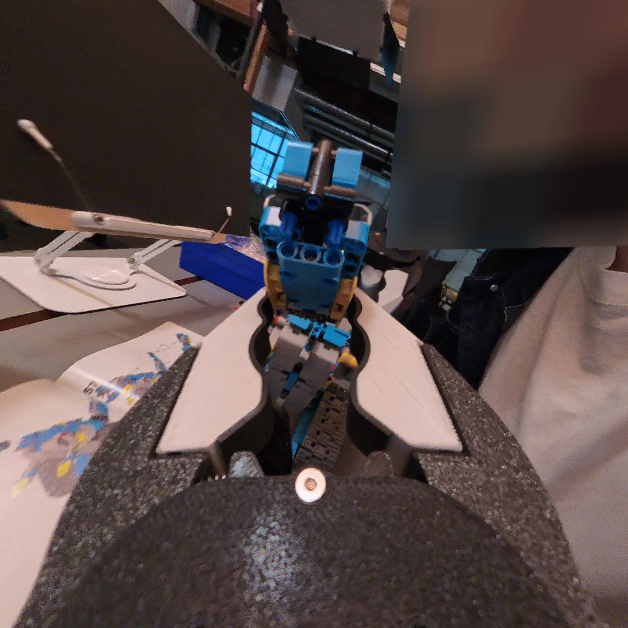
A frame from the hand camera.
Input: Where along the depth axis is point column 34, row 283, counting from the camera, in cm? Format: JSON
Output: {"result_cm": 36.1}
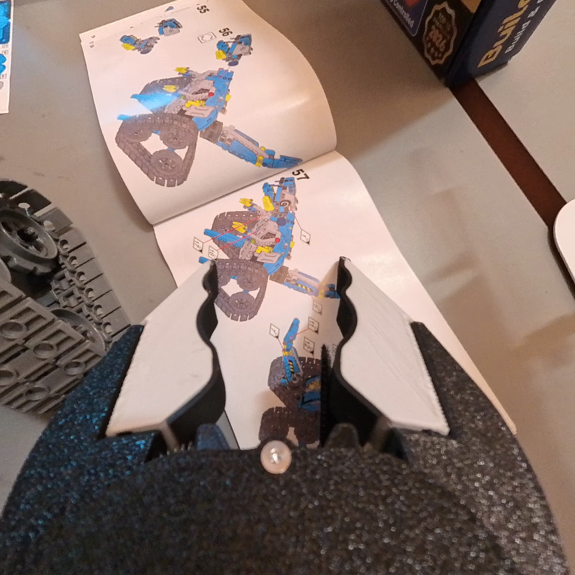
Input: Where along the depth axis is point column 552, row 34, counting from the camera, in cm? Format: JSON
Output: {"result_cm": 20.3}
